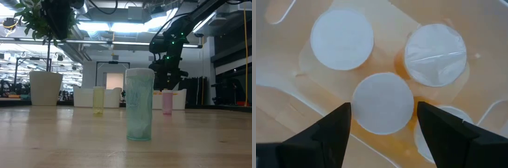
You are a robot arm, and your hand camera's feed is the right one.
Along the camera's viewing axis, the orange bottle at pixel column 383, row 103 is 10 centimetres out.
